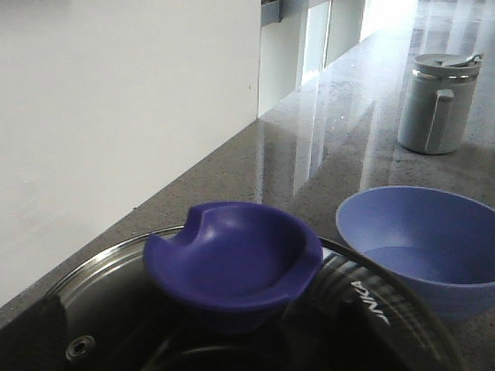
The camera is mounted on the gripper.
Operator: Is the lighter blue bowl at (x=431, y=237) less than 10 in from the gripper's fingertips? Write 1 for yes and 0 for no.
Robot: 0
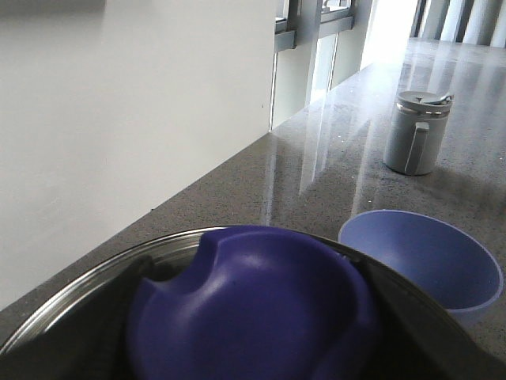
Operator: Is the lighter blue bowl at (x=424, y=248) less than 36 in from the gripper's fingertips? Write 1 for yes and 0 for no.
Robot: 1
